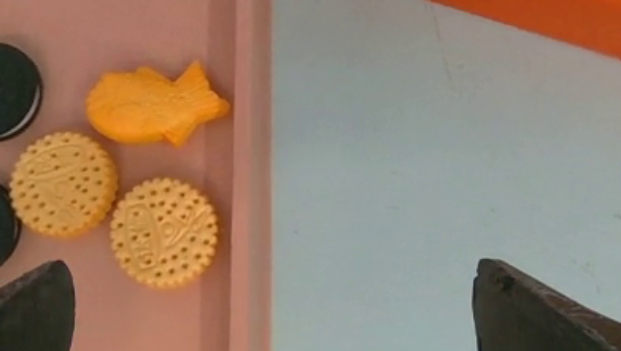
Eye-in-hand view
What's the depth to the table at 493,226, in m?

approximately 0.311 m

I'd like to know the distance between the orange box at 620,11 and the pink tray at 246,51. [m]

approximately 0.156 m

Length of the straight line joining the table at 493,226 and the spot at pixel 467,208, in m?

approximately 0.014 m

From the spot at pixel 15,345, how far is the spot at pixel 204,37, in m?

approximately 0.228 m

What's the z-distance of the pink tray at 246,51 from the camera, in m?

approximately 0.297 m

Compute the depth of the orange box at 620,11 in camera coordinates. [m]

approximately 0.288 m

